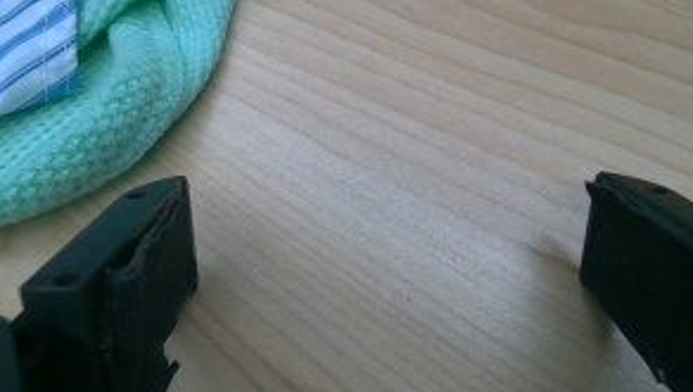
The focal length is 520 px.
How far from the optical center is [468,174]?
0.116m

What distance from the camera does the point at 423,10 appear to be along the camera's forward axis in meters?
0.137

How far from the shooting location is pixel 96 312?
0.202 ft

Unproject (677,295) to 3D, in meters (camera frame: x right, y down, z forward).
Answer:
(0.044, 0.013, 0.069)

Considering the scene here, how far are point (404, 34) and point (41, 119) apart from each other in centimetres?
8.9

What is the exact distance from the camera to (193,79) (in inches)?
4.74

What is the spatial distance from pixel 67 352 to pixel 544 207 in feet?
0.304

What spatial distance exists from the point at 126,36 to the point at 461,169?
0.084 m

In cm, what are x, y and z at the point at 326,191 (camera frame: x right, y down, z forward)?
(-0.4, -0.1, 11.4)

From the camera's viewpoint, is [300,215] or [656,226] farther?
[300,215]

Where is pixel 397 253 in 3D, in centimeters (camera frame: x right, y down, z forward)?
(1.1, 1.2, 10.8)

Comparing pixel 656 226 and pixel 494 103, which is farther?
pixel 494 103

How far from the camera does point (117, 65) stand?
0.114 metres

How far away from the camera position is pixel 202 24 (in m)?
0.127

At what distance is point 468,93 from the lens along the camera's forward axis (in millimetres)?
125

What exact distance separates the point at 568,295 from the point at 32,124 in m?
0.119

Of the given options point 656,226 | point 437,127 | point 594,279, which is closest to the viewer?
point 656,226

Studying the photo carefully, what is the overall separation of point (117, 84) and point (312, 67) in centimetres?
4.6

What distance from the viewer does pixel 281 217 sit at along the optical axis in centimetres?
11.1

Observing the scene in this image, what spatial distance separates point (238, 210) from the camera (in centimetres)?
11.2

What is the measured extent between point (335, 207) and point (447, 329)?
34 millimetres

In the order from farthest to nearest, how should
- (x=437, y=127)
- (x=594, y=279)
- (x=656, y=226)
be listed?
1. (x=437, y=127)
2. (x=594, y=279)
3. (x=656, y=226)
